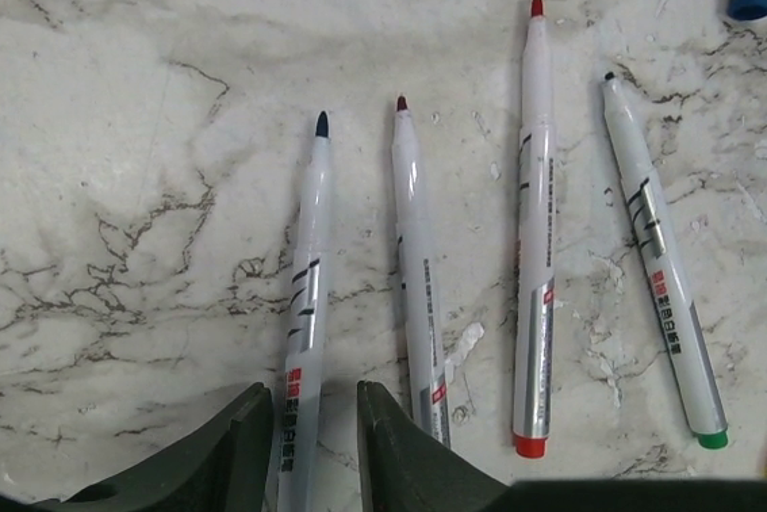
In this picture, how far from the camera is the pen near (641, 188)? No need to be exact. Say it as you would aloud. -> Sixteen centimetres.
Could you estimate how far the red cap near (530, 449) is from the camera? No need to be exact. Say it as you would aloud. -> Seventeen centimetres.
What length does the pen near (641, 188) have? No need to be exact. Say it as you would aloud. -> Thirteen centimetres.
